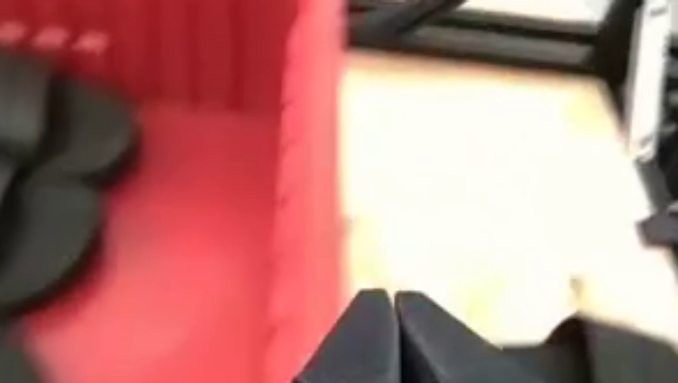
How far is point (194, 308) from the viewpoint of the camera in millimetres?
500

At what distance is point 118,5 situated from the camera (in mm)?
537

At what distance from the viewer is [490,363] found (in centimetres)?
8.0

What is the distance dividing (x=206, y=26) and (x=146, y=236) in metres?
0.162

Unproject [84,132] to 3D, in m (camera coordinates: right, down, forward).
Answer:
(-0.188, -0.043, 0.547)

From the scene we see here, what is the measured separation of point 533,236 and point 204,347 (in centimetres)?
28.0

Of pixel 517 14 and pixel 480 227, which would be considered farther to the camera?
pixel 517 14

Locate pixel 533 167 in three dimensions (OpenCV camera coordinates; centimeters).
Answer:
(17.1, -2.1, 65.9)

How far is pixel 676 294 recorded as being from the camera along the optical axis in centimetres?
58.5

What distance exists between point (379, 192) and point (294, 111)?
0.269 metres

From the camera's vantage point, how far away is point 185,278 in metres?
0.514

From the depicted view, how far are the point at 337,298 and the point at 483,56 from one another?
524 mm

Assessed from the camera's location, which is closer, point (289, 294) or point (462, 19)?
point (289, 294)

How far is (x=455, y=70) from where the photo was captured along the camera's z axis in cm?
73.4

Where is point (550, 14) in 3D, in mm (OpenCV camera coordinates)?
(225, -189, 800)

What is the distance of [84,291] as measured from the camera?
1.614ft

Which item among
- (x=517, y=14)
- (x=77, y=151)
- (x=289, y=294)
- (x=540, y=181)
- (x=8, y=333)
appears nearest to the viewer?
(x=289, y=294)

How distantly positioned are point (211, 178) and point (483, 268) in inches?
8.64

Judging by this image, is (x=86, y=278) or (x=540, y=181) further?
(x=540, y=181)

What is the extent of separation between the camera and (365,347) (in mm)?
84

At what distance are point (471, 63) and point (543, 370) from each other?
1.182ft

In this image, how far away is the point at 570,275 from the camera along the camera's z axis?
581 mm

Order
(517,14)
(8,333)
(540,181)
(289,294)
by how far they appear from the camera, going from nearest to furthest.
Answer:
1. (289,294)
2. (8,333)
3. (540,181)
4. (517,14)
